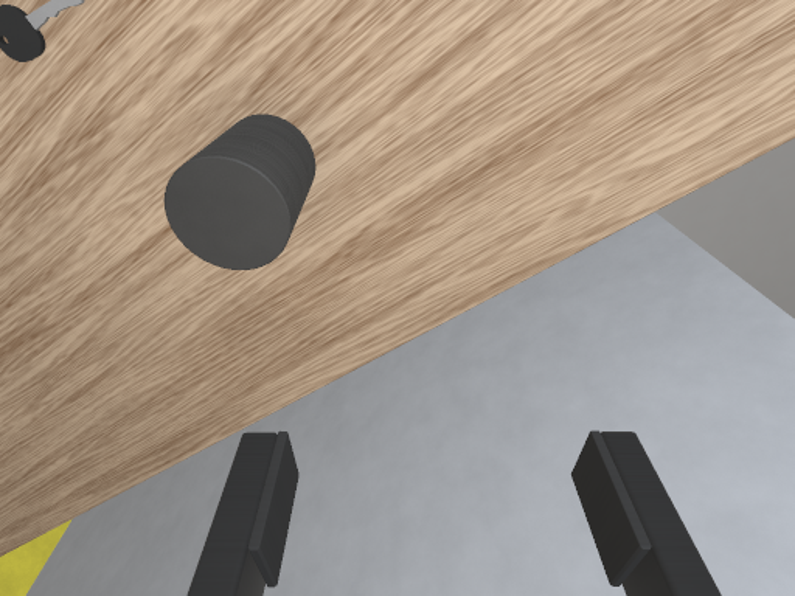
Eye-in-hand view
Gripper needs to go left or right to reach the key?

It's left for the key.

my fingertips and the cylinder: how far apart?

133 millimeters from the fingertips.

my fingertips and the spot at pixel (36,148), less than 520 millimeters apart?

Yes.

The gripper tips — how far from the spot at pixel (452,221)?

Around 191 millimeters to the spot at pixel (452,221).

How far does the arm still need to advance before the fingertips are even with the key?

184 millimeters in the pointing direction.

